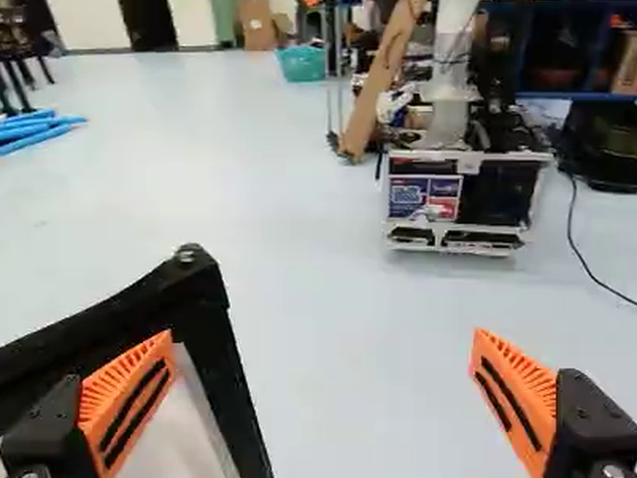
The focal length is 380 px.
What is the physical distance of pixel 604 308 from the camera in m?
1.251

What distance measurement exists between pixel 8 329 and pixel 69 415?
5.213 ft

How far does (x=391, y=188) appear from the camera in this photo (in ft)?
4.584

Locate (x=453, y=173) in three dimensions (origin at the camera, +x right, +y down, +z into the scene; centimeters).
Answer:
(47.5, -22.5, 133.7)

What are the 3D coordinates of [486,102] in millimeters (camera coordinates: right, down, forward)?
(696, -560, 1579)

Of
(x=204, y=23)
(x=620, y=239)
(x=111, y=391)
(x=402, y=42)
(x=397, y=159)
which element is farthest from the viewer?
(x=204, y=23)

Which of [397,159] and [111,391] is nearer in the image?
[111,391]

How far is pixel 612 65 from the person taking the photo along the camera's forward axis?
192.5 cm

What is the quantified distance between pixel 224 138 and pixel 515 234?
216.5 centimetres

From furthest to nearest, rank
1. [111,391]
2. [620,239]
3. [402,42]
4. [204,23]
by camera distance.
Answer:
[204,23] → [402,42] → [620,239] → [111,391]

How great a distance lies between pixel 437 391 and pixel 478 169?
75.7 cm

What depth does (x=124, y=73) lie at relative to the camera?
212.86 inches

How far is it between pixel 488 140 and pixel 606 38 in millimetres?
1200

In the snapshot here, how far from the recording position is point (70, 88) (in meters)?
4.785

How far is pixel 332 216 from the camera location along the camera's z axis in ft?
6.042

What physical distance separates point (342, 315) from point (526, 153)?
0.824 metres

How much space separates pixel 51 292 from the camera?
4.833ft

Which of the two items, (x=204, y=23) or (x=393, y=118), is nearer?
(x=393, y=118)

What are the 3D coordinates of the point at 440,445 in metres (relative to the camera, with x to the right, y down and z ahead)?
(0.297, 0.502, 0.888)

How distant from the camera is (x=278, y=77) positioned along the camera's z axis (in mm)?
4568

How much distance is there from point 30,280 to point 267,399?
3.928 ft

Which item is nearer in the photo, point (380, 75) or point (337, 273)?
point (337, 273)

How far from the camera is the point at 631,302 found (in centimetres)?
127.0
